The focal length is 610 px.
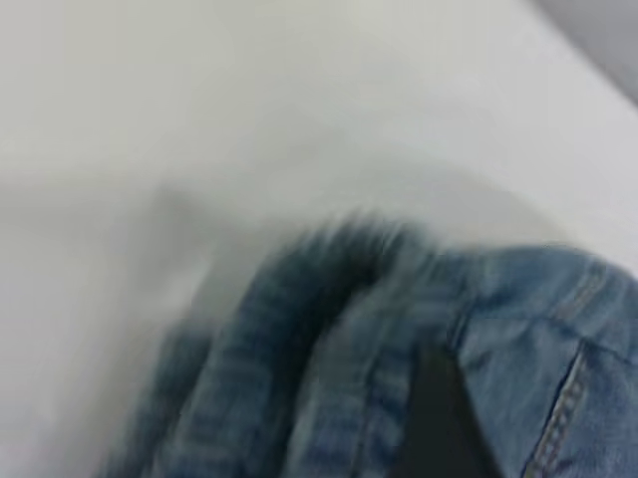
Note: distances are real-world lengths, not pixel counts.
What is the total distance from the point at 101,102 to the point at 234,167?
43 millimetres

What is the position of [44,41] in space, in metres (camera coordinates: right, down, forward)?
(-0.077, -0.056, 0.169)

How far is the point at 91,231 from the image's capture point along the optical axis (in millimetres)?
169

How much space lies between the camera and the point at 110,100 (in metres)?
0.175

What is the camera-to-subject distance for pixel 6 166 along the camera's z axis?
0.522 ft

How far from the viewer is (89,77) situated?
0.173m

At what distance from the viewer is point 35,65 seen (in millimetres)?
167

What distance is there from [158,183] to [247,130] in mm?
36

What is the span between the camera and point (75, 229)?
0.546ft

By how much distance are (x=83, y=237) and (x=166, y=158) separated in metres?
0.034

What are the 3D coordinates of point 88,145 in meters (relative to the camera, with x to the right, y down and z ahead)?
(-0.066, -0.028, 0.170)

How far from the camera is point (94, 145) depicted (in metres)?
0.171

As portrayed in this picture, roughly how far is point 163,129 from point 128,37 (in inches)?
1.12

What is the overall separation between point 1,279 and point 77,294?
0.061 feet

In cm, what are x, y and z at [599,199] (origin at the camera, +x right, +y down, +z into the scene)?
(12.2, -2.1, 27.5)

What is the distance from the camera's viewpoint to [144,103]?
18.0 centimetres

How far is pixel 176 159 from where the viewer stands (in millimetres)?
184

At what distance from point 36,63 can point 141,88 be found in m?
0.028
